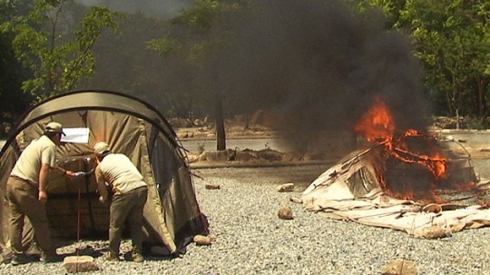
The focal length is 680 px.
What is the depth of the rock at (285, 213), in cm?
1127.3
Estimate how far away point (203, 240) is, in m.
9.477
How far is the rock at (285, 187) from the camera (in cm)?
1475.4
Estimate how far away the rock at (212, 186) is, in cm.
1565.2
